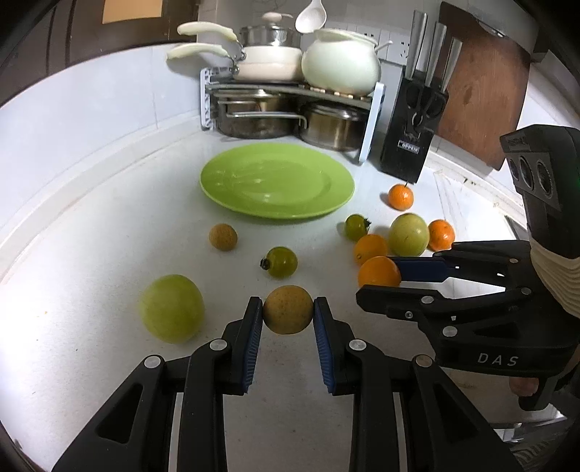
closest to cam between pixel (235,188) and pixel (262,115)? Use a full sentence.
When pixel (235,188) and pixel (262,115) are compared by distance to the camera, the closer is pixel (235,188).
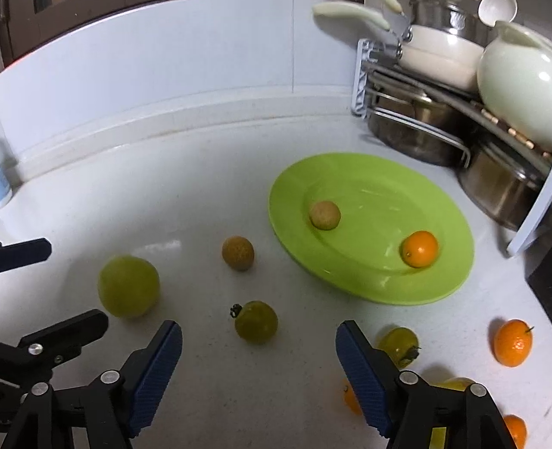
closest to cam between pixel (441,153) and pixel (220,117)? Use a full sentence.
When pixel (441,153) and pixel (220,117) are compared by distance to the camera, the closer is pixel (441,153).
